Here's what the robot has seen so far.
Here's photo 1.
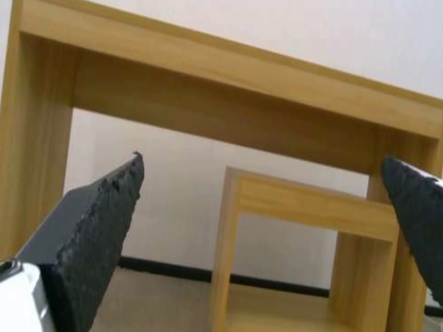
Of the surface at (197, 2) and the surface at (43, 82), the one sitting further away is the surface at (197, 2).
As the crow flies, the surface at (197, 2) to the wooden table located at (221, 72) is 2.4 feet.
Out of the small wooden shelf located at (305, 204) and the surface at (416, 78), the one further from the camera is the surface at (416, 78).
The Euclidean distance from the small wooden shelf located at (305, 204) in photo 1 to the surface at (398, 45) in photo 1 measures 3.6 feet.
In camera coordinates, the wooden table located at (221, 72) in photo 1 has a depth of 2.8 feet.
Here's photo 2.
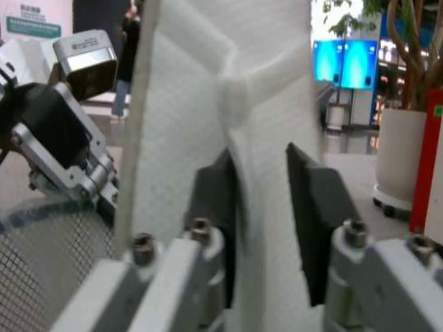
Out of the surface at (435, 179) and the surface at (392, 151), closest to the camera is the surface at (435, 179).
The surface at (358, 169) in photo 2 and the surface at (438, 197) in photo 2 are 5.6 feet apart.
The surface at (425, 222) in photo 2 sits 4.0 feet from the camera.
